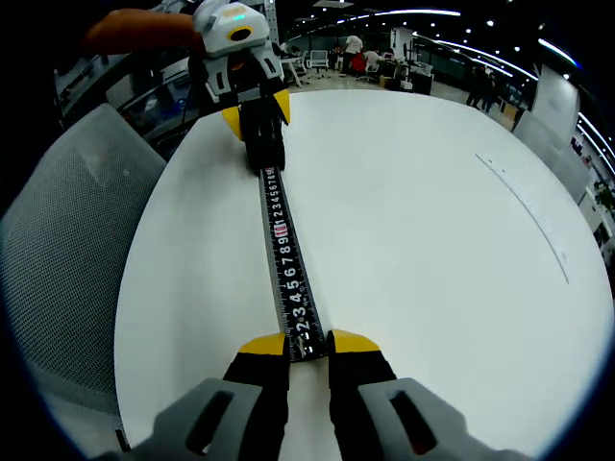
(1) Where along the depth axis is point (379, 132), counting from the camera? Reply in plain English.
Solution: From where the picture was taken, point (379, 132) is about 30.8 cm away.
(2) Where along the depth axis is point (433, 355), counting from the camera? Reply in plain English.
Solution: From where the picture was taken, point (433, 355) is about 10.9 cm away.
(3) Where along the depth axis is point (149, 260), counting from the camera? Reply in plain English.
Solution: From where the picture was taken, point (149, 260) is about 17.2 cm away.
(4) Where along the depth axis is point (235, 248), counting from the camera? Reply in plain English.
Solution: From where the picture was taken, point (235, 248) is about 17.7 cm away.
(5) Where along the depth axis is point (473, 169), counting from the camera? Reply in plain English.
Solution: From where the picture was taken, point (473, 169) is about 24.6 cm away.
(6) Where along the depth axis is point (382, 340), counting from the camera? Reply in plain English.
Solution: From where the picture was taken, point (382, 340) is about 12.3 cm away.
